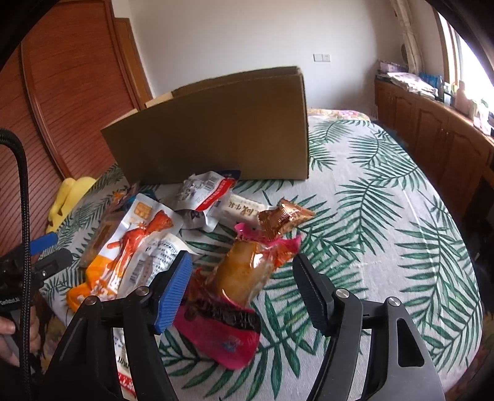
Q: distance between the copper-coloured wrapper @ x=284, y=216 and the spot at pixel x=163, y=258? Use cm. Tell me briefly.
Looks like 10.5 centimeters.

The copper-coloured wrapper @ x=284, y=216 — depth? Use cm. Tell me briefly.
About 14.6 centimeters from the camera.

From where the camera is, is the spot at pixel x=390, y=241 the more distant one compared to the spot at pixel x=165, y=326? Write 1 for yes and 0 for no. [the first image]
1

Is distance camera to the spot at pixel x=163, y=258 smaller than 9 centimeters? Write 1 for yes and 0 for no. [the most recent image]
0

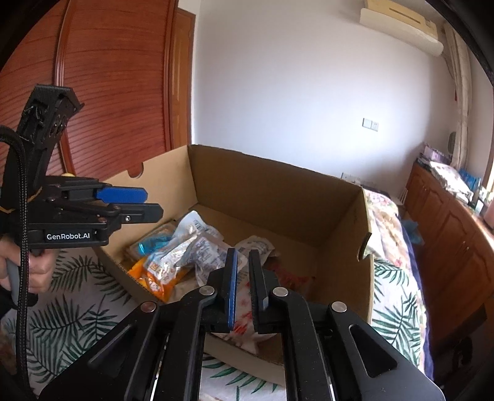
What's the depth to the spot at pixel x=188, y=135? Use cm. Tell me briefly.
Around 207.1 centimeters.

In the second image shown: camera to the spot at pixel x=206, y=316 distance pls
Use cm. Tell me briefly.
The spot at pixel x=206, y=316 sits about 6.8 centimeters away.

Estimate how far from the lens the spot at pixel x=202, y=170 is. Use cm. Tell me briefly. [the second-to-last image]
Roughly 23.9 centimeters from the viewpoint.

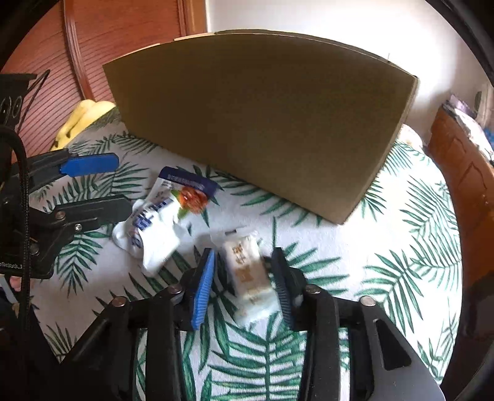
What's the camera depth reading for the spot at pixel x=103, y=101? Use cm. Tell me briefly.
51.7 centimeters.

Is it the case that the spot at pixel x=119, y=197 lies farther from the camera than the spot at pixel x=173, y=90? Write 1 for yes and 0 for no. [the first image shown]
0

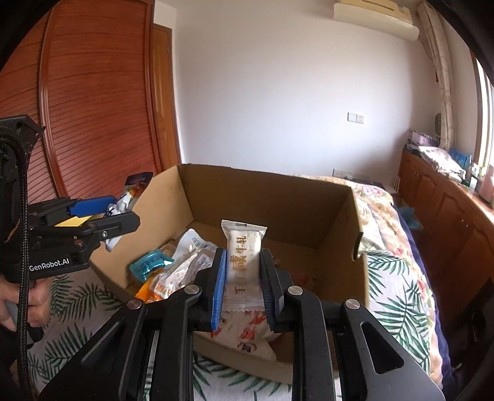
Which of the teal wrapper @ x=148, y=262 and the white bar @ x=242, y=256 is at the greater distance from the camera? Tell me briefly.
Probably the teal wrapper.

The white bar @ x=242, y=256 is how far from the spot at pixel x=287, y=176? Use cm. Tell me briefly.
roughly 17.8 centimeters

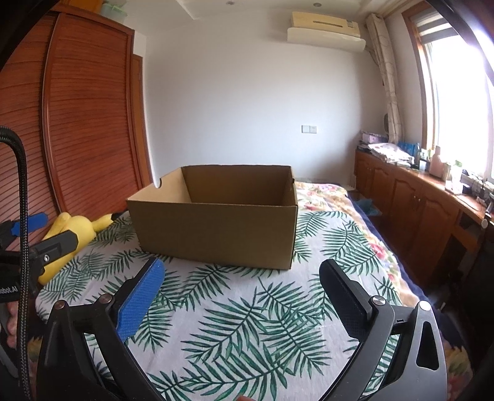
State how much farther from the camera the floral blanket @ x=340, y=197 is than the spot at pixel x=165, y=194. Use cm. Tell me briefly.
Something like 71.3 centimeters.

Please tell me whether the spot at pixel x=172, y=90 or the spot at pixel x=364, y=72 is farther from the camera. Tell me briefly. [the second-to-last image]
The spot at pixel x=172, y=90 is the more distant one.

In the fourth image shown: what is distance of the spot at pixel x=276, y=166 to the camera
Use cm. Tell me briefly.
Looks like 194.5 centimeters.

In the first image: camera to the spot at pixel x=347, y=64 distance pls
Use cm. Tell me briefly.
About 128.3 centimeters.

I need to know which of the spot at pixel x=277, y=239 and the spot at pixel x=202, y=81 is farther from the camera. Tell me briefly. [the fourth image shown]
It's the spot at pixel x=202, y=81.

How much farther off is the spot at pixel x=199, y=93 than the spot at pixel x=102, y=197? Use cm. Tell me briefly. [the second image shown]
169.8 centimeters.

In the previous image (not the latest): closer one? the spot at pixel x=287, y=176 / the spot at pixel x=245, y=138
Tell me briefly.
I'd say the spot at pixel x=287, y=176.

